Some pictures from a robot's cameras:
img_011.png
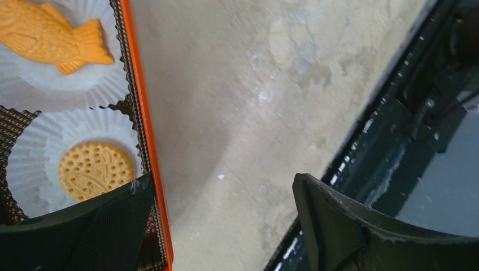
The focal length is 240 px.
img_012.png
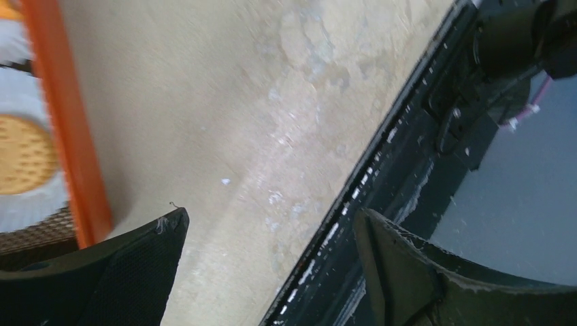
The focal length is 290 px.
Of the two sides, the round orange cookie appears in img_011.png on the left.
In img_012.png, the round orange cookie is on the left.
